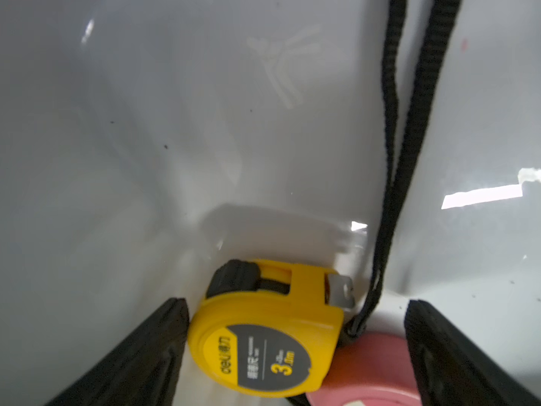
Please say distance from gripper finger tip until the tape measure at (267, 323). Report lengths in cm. 1.7 centimetres
